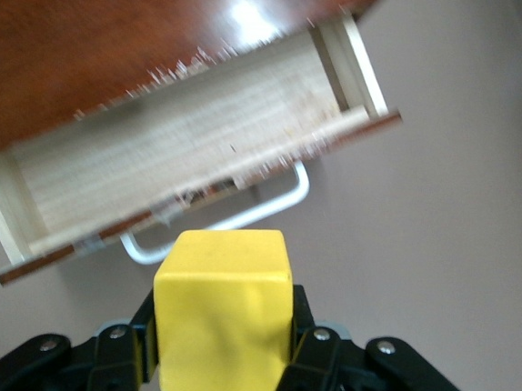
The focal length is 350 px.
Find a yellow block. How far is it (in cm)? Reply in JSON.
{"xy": [222, 281], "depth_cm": 12.7}
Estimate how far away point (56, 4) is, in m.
0.234
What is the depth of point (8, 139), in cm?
23.2
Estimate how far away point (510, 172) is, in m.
0.503
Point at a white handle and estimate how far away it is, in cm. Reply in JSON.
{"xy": [291, 197], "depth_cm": 29.6}
